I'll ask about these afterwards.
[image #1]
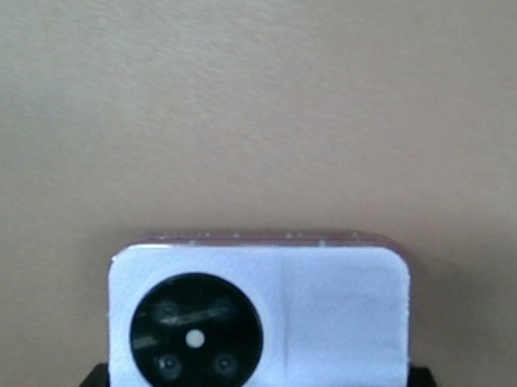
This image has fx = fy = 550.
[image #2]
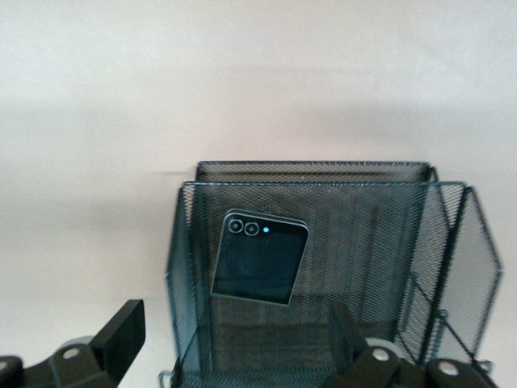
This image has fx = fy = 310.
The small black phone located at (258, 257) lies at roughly 26.7 centimeters from the camera.
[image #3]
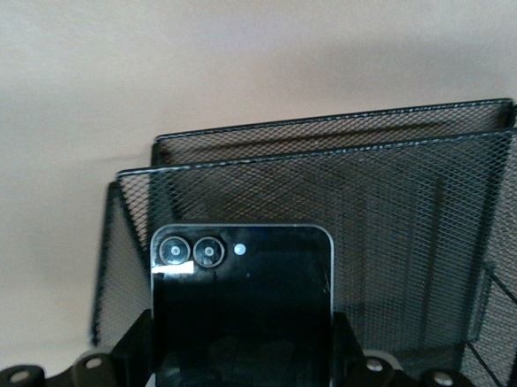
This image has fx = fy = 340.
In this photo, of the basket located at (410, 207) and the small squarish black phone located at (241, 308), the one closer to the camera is the small squarish black phone.
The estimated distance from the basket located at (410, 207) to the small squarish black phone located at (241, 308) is 17.1 centimeters.
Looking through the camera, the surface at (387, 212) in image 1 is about 15.0 centimeters away.
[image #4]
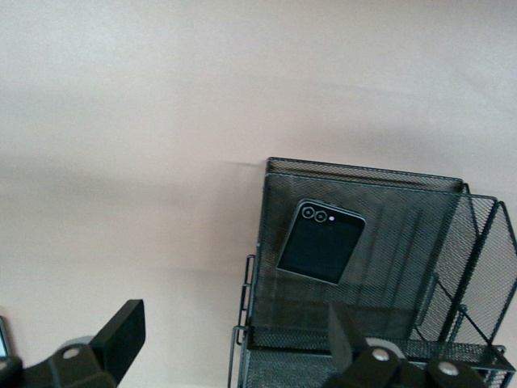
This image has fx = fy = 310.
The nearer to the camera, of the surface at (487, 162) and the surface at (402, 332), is the surface at (487, 162).
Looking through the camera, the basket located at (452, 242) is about 38.7 centimeters away.
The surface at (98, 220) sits 40.5 centimeters from the camera.
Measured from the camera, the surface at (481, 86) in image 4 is 34.7 centimeters away.
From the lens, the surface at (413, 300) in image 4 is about 43.9 centimeters away.
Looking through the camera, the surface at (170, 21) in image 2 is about 27.6 centimeters away.
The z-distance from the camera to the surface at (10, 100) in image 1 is 16.0 centimeters.
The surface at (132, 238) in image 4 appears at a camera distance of 41.4 centimeters.
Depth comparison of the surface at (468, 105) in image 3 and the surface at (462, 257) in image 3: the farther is the surface at (462, 257) in image 3.
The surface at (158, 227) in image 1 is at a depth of 15.7 centimeters.
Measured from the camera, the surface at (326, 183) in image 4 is 38.1 centimeters away.
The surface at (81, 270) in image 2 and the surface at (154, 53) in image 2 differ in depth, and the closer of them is the surface at (154, 53) in image 2.
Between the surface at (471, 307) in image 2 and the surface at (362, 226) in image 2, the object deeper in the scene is the surface at (362, 226) in image 2.
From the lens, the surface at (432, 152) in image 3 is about 23.3 centimeters away.
